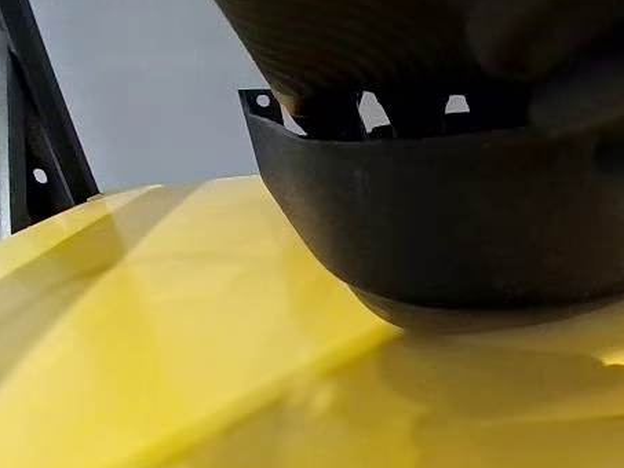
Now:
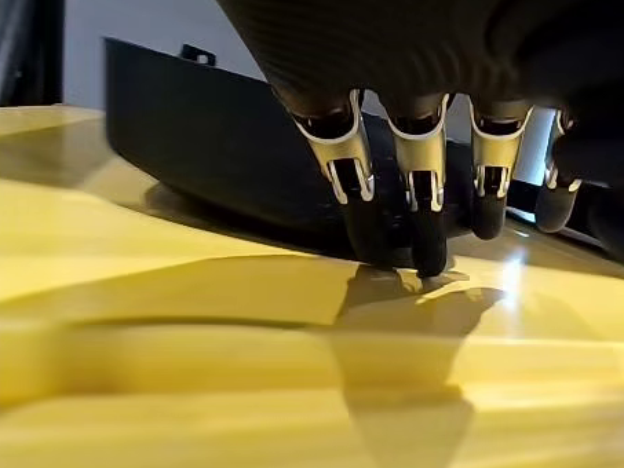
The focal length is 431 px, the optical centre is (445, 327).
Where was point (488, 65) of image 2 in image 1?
on the gripper
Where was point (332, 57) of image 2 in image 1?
on the gripper
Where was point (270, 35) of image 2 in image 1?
on the gripper
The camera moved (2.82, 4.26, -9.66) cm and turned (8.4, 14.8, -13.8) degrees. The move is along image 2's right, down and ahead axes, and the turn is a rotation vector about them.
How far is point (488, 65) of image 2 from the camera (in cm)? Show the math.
Same point in image 1: it moves with the camera, so can't triangulate
Depth ≈ 7.9 cm
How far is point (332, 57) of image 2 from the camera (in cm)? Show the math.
Same point in image 1: it moves with the camera, so can't triangulate
Depth ≈ 8.8 cm
